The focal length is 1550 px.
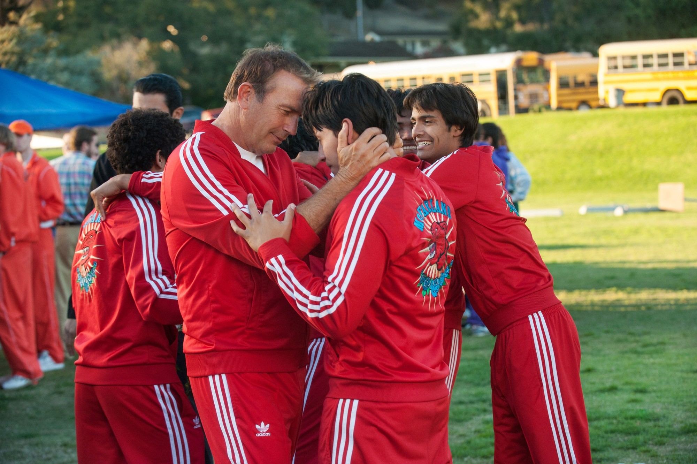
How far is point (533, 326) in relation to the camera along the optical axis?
22.1ft

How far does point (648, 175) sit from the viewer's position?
186 ft

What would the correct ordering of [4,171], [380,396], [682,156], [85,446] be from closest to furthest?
[380,396] → [85,446] → [4,171] → [682,156]

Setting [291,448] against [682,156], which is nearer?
[291,448]

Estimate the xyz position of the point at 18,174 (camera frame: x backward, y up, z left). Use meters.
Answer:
(-15.26, 0.57, 3.26)

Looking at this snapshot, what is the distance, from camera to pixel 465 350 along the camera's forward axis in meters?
16.2

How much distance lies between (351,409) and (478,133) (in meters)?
13.0

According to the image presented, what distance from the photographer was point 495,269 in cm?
679

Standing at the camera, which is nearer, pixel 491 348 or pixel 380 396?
pixel 380 396

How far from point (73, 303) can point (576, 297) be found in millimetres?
14531

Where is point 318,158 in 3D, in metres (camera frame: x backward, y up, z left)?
(-7.71, 0.37, 0.15)

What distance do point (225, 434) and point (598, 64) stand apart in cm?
7508

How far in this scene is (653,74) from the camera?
230 ft

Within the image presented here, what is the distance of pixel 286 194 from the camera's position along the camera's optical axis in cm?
576

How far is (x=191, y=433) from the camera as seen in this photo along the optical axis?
6539 millimetres

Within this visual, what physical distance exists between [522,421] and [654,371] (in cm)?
713

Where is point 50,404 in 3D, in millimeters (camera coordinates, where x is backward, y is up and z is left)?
(-13734, -1530, 2653)

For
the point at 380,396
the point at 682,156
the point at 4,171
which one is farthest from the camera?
the point at 682,156

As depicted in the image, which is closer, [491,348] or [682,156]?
[491,348]

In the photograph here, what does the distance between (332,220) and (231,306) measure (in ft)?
1.65

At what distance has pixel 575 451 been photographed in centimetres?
672

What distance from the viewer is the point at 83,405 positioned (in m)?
6.49

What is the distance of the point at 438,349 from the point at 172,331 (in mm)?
1895
